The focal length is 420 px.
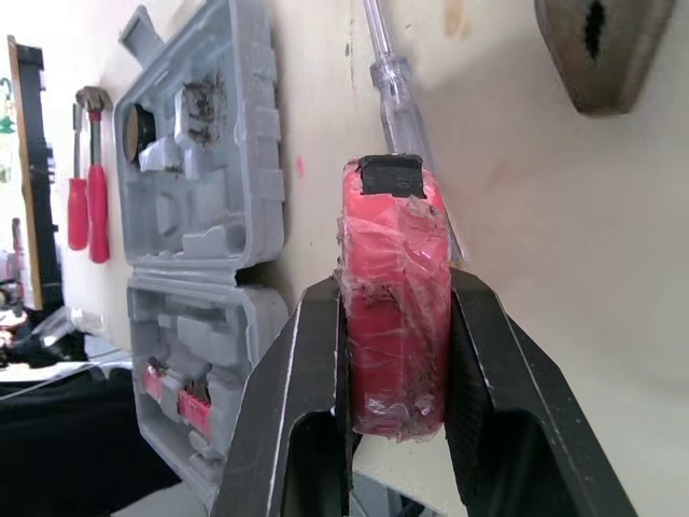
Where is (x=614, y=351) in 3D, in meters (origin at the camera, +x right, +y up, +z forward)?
(0.059, -0.021, 0.091)

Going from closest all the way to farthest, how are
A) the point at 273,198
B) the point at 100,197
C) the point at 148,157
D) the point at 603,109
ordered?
the point at 603,109 → the point at 273,198 → the point at 148,157 → the point at 100,197

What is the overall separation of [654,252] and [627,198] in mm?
12

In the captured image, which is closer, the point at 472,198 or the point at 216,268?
the point at 472,198

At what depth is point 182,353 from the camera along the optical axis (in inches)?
10.80

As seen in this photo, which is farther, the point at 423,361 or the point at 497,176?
the point at 497,176

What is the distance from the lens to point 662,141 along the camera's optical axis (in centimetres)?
8.3

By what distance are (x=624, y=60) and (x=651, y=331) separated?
0.177ft

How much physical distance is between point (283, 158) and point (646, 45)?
0.444 ft

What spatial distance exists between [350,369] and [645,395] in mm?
66

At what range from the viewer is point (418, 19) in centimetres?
12.6

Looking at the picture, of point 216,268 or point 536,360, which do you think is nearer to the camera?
point 536,360

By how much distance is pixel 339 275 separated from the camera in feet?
0.238

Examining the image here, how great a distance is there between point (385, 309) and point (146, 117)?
278 mm

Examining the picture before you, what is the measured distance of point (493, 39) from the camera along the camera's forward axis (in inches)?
4.25

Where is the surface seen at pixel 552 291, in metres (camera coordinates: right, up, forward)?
(0.049, -0.008, 0.100)

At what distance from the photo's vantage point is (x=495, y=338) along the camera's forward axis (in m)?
0.065

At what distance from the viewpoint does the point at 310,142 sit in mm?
169

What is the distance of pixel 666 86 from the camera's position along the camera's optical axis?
0.081 meters

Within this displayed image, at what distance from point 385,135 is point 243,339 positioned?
12.3 centimetres

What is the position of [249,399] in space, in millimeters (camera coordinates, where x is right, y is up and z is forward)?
(-14, -20, 60)

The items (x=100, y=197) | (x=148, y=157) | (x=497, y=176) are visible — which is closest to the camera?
(x=497, y=176)

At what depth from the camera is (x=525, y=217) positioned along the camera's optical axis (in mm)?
104
